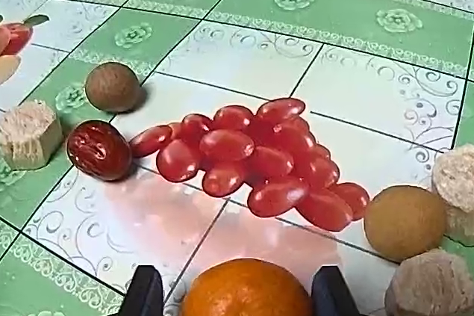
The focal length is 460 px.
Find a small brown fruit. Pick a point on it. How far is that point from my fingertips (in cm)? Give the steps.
Where the fingertips would meet: at (232, 291), depth ≈ 12.9 cm
Small brown fruit: at (111, 86), depth ≈ 18.4 cm
Ahead = object depth − fingertip depth = 18.4 − 12.9 = 5.5 cm
Right of the fingertips ≈ -5.0 cm
Down from the fingertips ≈ -6.9 cm
Total distance = √(ahead² + right² + down²) = √(5.5² + (-5.0)² + (-6.9)²) = 10.1 cm
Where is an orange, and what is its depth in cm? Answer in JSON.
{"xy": [244, 315], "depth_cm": 10.4}
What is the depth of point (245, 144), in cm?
17.4
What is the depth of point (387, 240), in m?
0.125
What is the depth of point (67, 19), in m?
0.261
